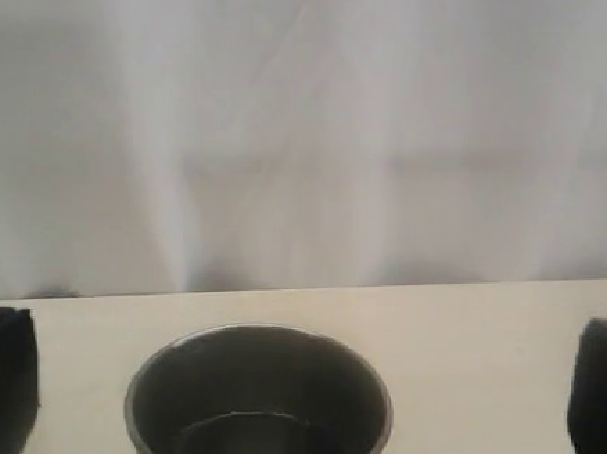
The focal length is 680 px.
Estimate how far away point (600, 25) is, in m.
0.566
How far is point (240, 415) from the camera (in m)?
0.278
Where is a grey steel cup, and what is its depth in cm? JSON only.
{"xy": [258, 422], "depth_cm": 27.9}
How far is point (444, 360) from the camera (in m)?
0.510
